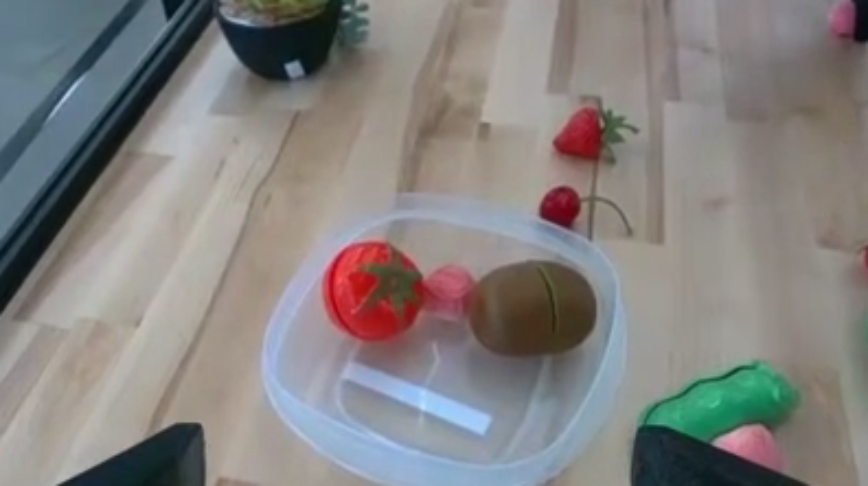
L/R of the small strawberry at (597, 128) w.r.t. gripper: right
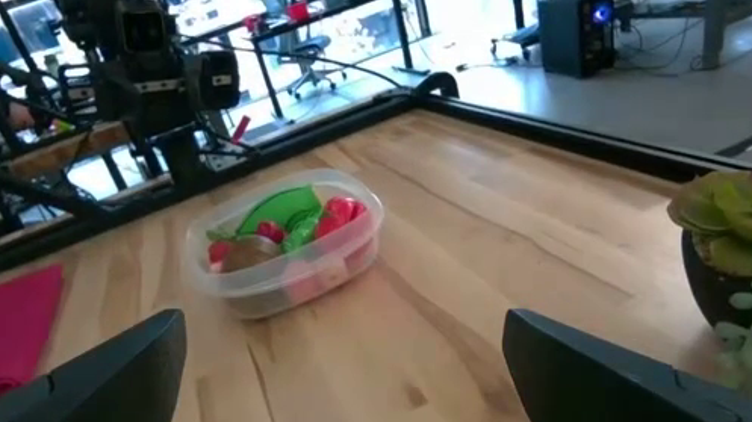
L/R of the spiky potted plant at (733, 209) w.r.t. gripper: right
